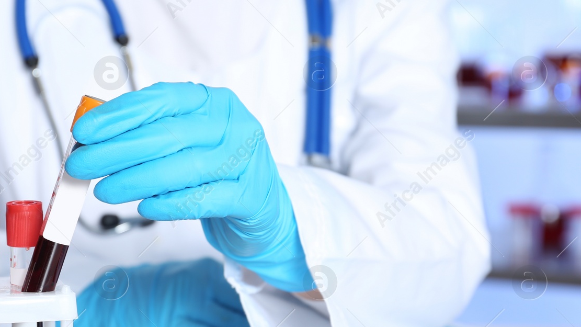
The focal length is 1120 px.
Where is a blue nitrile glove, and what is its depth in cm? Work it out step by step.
Position in the image: (196, 172)
Edge pixels: (97, 106), (311, 277)
Size in the image = √((311 - 97)² + (277 - 106)²) = 274 px
Physical size ≈ 16.9 cm
Distance from the camera = focal length × physical size / size in the image = 1120 × 16.9 / 274 = 69.1 cm
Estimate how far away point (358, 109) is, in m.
1.08
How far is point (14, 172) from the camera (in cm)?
103.3
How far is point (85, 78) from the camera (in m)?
1.03
